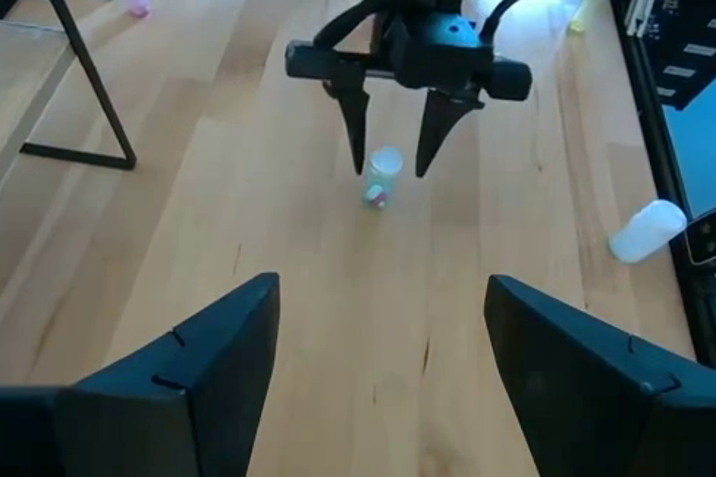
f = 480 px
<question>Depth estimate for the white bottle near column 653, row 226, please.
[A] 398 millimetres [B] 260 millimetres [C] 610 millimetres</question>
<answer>[A]</answer>
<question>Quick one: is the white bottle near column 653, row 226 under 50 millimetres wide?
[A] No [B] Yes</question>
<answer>[B]</answer>
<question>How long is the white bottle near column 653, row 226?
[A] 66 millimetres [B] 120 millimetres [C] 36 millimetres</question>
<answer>[A]</answer>
